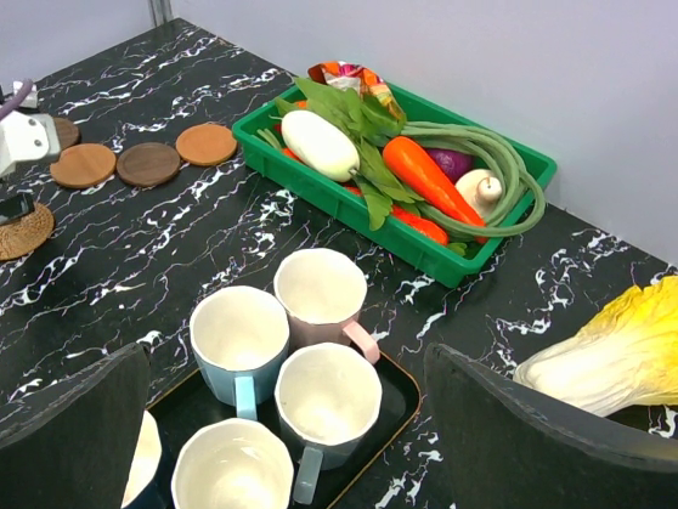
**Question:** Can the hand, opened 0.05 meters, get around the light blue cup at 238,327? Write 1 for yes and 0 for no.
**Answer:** 0

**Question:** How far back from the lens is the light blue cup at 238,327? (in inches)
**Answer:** approximately 16.6 inches

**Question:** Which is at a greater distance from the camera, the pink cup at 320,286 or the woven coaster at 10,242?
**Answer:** the woven coaster

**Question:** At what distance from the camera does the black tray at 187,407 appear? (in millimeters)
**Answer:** approximately 468 millimeters

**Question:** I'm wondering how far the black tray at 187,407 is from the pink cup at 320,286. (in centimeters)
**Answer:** approximately 17.7 centimeters

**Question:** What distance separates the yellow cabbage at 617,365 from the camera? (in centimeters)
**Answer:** approximately 43.4 centimeters

